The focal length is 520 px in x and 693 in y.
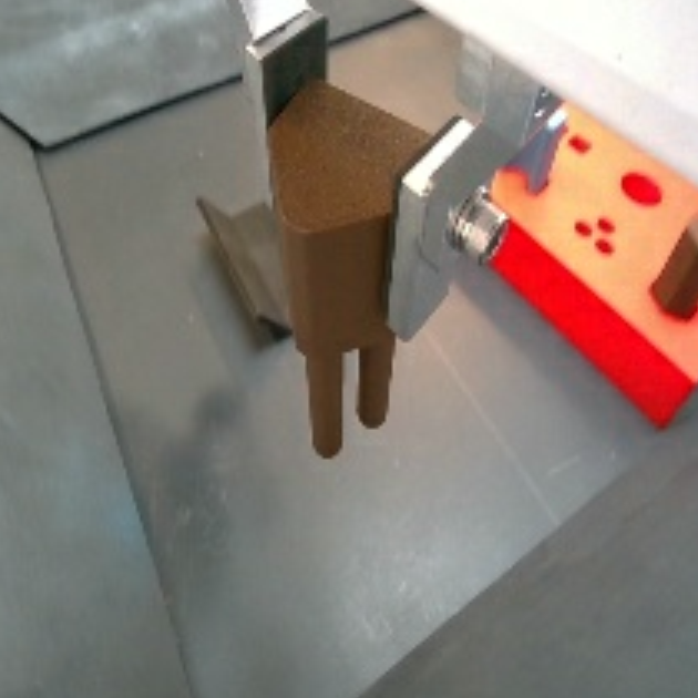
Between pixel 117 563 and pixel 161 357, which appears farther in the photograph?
pixel 161 357

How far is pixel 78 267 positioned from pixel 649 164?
1.718ft

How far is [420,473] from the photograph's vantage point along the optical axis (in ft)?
1.250

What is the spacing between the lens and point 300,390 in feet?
1.343

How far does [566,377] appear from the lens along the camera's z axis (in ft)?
1.398

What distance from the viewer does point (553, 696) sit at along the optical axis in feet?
0.822

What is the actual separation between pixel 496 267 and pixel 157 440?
0.310m

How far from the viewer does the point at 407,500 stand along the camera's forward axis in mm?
371

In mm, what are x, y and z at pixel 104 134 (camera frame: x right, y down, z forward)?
(-267, -176, 551)

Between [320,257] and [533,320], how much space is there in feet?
1.230

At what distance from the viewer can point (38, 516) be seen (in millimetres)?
292

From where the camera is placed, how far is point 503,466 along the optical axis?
386 millimetres

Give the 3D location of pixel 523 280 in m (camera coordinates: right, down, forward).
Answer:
(0.151, -0.045, 0.456)

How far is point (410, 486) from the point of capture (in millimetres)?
375

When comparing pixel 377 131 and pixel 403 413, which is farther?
pixel 403 413

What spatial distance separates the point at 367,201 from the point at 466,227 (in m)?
0.022

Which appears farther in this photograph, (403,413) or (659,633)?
(403,413)

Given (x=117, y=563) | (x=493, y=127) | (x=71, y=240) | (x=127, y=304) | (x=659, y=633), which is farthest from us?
(x=71, y=240)

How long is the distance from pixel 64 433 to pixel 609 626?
0.338 meters

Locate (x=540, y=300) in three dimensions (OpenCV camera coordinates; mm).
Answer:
(163, -31, 449)

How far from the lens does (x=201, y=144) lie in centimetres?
54.8

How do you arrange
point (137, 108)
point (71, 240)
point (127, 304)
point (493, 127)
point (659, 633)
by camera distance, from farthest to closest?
1. point (137, 108)
2. point (71, 240)
3. point (127, 304)
4. point (659, 633)
5. point (493, 127)

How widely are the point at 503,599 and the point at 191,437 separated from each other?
0.232 meters
